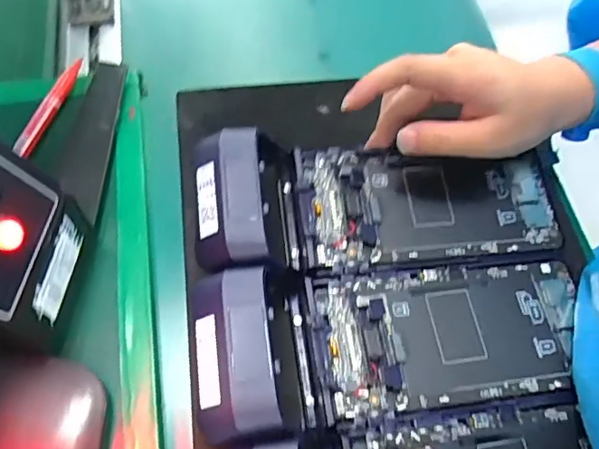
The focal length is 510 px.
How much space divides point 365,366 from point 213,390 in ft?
0.276

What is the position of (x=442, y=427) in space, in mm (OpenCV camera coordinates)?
(72, 103, 261)

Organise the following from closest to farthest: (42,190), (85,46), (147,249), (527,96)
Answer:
1. (42,190)
2. (527,96)
3. (147,249)
4. (85,46)

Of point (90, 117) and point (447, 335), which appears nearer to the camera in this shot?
point (447, 335)

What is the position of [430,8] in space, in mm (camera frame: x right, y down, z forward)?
(130, -215, 512)

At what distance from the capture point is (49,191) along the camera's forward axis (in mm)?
242

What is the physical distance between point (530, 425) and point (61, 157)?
31.1 centimetres

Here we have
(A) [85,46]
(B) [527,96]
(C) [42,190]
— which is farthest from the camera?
(A) [85,46]

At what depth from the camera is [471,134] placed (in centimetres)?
28.1

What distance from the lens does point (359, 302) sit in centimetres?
28.6

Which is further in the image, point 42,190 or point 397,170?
point 397,170

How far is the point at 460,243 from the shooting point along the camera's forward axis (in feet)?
1.016

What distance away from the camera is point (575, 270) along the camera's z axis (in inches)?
12.39

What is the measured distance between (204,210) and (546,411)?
20.8 centimetres

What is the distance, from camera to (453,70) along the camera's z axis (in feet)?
0.881

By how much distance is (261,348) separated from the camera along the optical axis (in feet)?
0.784

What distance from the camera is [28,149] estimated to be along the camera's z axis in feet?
1.059

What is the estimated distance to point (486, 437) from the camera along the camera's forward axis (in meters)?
0.261

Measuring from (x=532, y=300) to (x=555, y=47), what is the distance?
2.140 metres

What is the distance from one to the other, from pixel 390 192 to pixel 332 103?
0.292 feet

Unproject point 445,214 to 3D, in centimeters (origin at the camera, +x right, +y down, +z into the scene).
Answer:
(9.0, -0.6, 31.7)

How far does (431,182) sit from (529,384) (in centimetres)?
12.8

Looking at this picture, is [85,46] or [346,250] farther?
[85,46]
